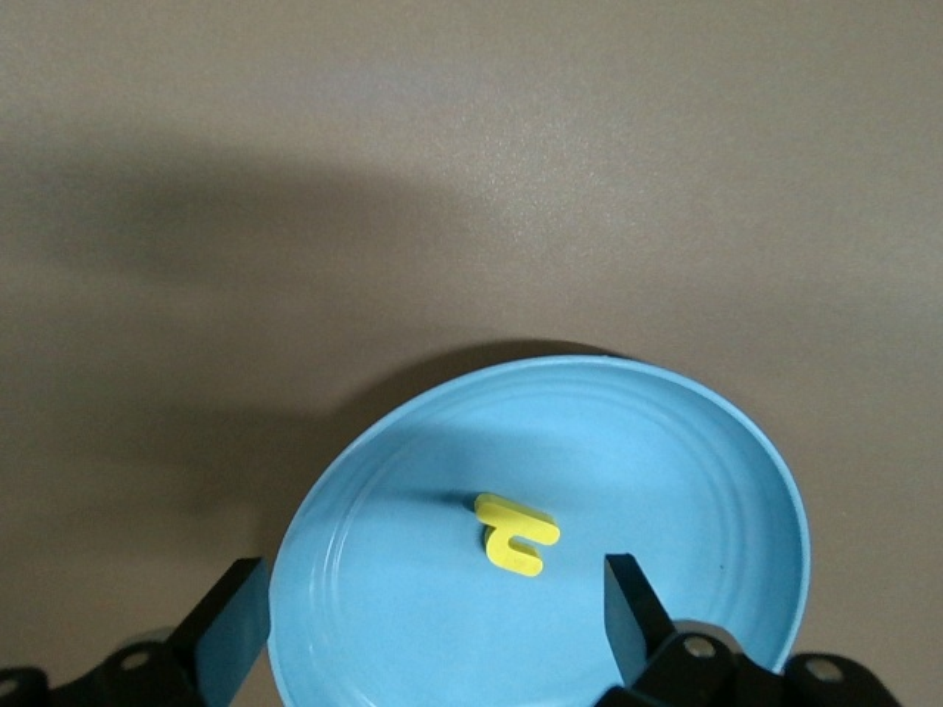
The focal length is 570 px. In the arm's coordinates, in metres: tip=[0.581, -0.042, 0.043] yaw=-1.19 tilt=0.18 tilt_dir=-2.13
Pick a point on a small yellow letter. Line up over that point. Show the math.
Small yellow letter: pixel (509, 522)
Going straight down, the gripper lands at: (430, 492)
Gap right in the image ≈ 0.027 m
Gap up in the image ≈ -0.010 m
Image right, in the arm's axes = (cos(yaw), sin(yaw)) = (cos(-1.19), sin(-1.19)) = (0.372, -0.928)
Image up, in the arm's axes = (-sin(yaw), cos(yaw)) = (0.928, 0.372)
Move = gap right · image right + gap up · image up = 0.027 · (0.372, -0.928) + (-0.010) · (0.928, 0.372) = (0.001, -0.029) m
Target = tip + move = (0.581, -0.042) + (0.001, -0.029) = (0.582, -0.071) m
Distance to move = √(0.001² + (-0.029)²) = 0.029 m
Lined up before moving (within 0.02 m)? 0.029 ≥ 0.02, so no
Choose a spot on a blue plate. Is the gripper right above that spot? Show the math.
Blue plate: pixel (394, 611)
Going straight down, the gripper lands at: (430, 492)
Gap right in the image ≈ -0.015 m
Gap up in the image ≈ -0.049 m
Image right, in the arm's axes = (cos(yaw), sin(yaw)) = (cos(-1.19), sin(-1.19)) = (0.372, -0.928)
Image up, in the arm's axes = (-sin(yaw), cos(yaw)) = (0.928, 0.372)
Move = gap right · image right + gap up · image up = -0.015 · (0.372, -0.928) + (-0.049) · (0.928, 0.372) = (-0.051, -0.004) m
Target = tip + move = (0.581, -0.042) + (-0.051, -0.004) = (0.530, -0.046) m
Distance to move = √((-0.051)² + (-0.004)²) = 0.051 m
Lined up (within 0.02 m)? 0.051 ≥ 0.02, so no
